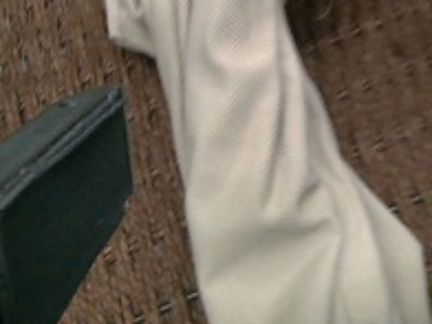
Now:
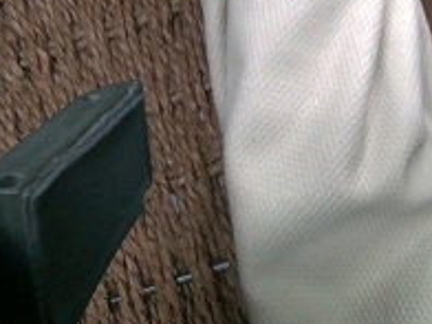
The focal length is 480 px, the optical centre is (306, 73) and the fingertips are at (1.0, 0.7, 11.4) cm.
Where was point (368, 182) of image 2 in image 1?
[275, 212]
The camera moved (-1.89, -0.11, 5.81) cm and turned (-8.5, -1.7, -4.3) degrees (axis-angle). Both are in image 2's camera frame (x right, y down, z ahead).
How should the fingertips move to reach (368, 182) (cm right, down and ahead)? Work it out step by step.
Same point in image 1: (275, 212)
Lens distortion: small
Corrected for the turn = (275, 212) rotated by (8.5, 1.7, 4.3) degrees = (283, 135)
Parallax in x = 283 - 368 = -85 px
Pixels from centre = 283 - 306 = -23 px
Depth = (focal length * move right - pixels from centre * move ahead) / parallax = (480 * (-1.89) - (-23) * 5.81) / (-85) = (-907.2 - (-133.63)) / (-85) = -773.57 / (-85) = 9.1 cm
Right of the camera = (x - centre x) * depth / focal length = (368 - 306) * 9.1 / 480 = 1.2 cm
Down from the camera = (y - centre y) * depth / focal length = (182 - 73) * 9.1 / 480 = 2.1 cm
Offset = (right, down, depth) - fingertips = (1.2, 2.1, 9.1) - (1.0, 0.7, 11.4) = (0.2, 1.4, -2.3) cm
Would closing now pinch that exact spot? maybe
